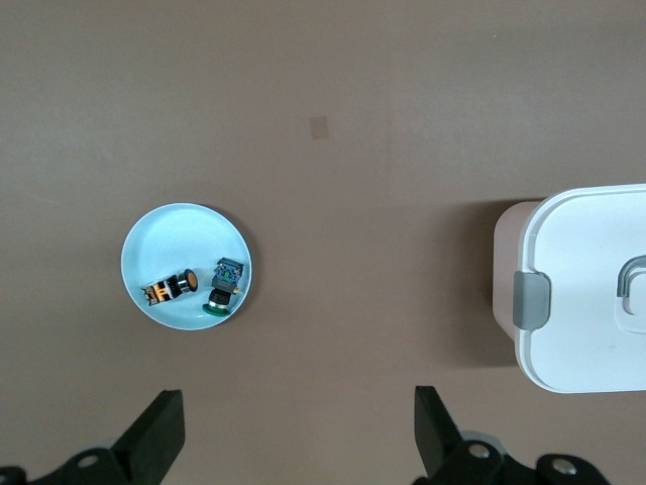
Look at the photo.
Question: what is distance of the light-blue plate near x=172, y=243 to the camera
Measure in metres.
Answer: Around 0.565 m

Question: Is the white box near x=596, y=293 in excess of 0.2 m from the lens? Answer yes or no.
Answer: Yes

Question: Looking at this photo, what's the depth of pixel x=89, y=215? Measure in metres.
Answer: Around 0.557 m

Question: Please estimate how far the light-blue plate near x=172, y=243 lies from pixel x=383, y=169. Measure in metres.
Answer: Around 0.320 m

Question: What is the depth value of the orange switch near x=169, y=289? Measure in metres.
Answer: Around 0.545 m

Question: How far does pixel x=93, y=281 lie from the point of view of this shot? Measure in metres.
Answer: Around 0.573 m

